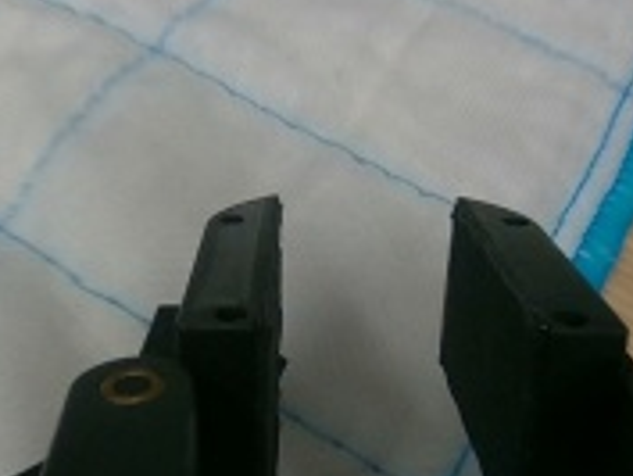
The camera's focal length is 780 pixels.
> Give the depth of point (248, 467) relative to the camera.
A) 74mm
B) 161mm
A
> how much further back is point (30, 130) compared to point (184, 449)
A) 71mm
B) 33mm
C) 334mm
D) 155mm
A
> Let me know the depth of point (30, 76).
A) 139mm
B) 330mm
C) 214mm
A
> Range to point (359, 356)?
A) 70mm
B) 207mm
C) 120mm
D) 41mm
C
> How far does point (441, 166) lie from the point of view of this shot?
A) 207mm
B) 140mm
B
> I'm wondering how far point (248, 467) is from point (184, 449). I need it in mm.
14mm
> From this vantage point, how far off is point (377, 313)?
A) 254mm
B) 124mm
B
